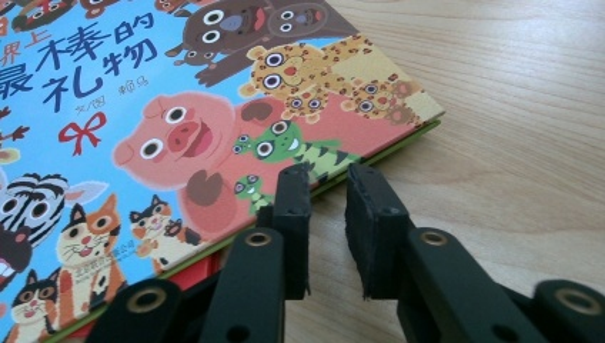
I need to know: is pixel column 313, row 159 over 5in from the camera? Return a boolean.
false
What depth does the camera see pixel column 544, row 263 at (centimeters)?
10.2cm
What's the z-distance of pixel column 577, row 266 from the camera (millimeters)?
100mm
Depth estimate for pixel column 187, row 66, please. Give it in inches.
5.8in
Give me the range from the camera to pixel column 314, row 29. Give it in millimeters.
146mm
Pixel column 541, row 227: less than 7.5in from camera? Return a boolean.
true
